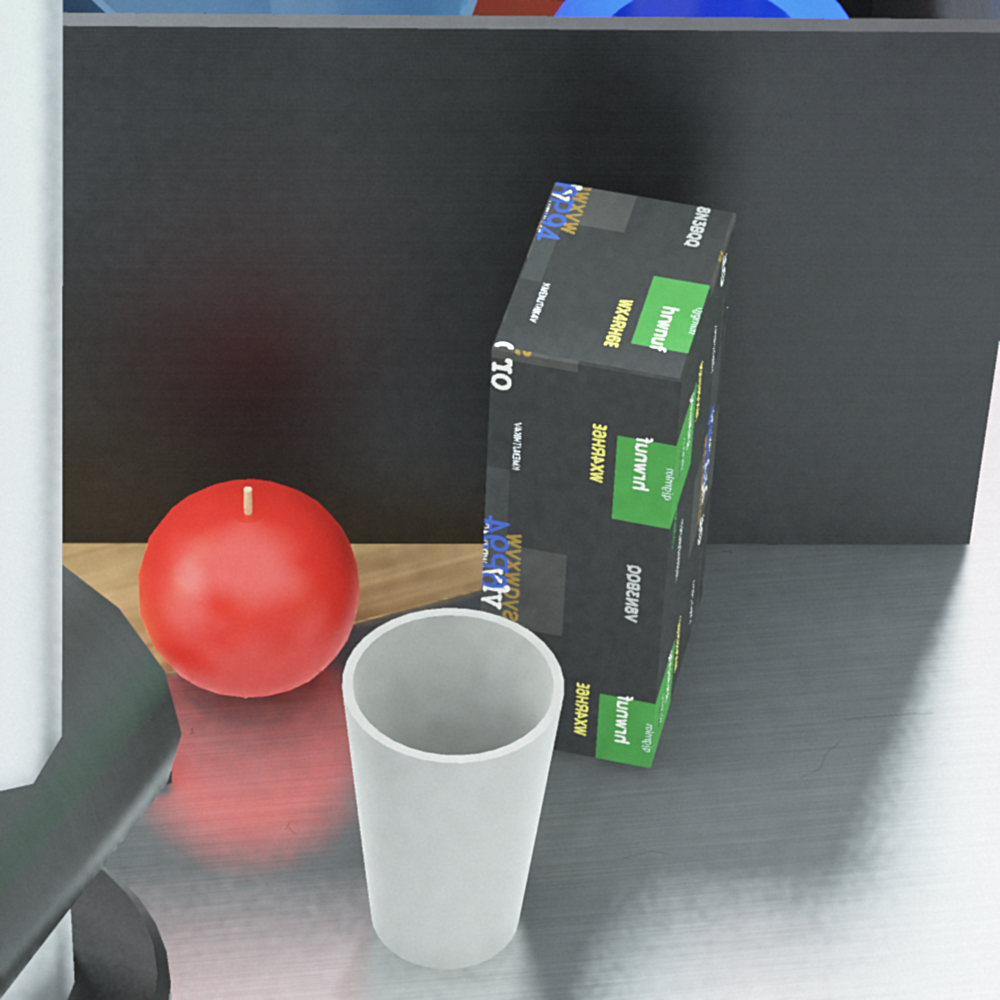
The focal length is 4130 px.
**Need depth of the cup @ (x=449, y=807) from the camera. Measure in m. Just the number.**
1.24

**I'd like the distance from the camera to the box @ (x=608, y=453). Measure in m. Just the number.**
1.29

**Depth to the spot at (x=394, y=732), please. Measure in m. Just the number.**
1.29

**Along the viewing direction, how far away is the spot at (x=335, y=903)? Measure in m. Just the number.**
1.32

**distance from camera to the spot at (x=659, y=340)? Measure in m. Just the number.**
1.27

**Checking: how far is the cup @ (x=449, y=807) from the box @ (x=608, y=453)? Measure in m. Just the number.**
0.13

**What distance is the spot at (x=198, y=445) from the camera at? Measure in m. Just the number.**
1.42

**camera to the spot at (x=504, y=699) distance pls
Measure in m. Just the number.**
1.29

